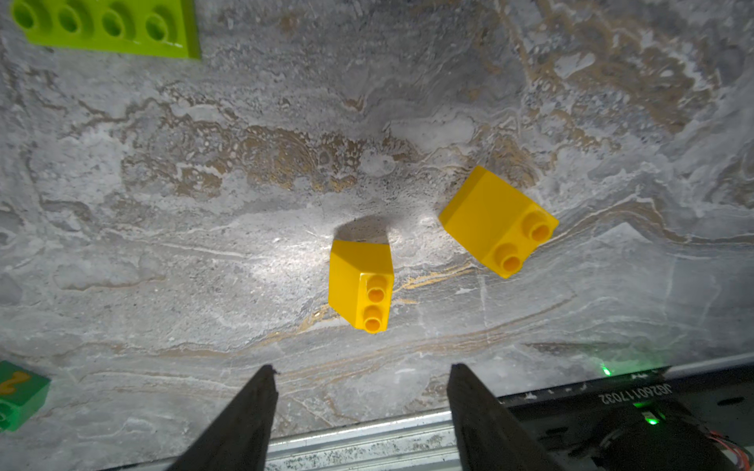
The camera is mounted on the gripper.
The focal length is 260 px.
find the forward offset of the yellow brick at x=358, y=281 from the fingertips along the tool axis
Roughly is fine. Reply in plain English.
The forward offset of the yellow brick at x=358, y=281 from the gripper's fingertips along the tool axis is 4cm.

